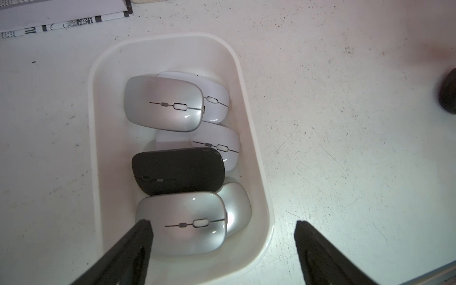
In this image, the storage box near x=110, y=153 sits on the gripper's left.
Measured along the approach axis, the fingertips are short of the storage box near x=110, y=153 by 8.6 centimeters.
